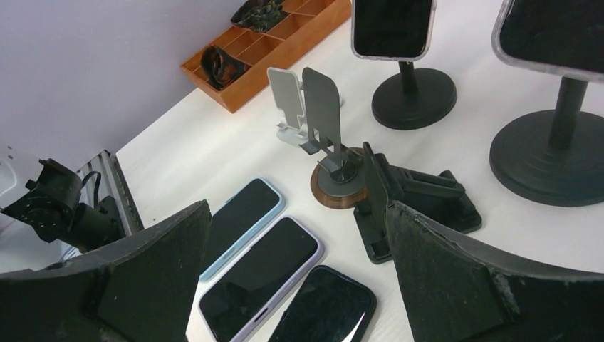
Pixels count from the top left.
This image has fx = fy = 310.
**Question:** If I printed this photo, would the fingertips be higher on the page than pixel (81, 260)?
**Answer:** yep

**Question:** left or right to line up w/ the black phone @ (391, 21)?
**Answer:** right

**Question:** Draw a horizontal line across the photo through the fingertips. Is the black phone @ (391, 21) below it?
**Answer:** nope

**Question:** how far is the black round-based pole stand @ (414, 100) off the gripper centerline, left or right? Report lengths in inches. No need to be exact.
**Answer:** 6 inches to the right

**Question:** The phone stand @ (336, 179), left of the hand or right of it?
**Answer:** right

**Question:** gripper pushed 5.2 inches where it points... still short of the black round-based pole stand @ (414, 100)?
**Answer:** yep

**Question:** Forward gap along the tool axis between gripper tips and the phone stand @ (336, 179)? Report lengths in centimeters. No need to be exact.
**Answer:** 15 centimeters

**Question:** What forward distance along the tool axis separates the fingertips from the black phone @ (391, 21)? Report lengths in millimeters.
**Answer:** 206 millimeters

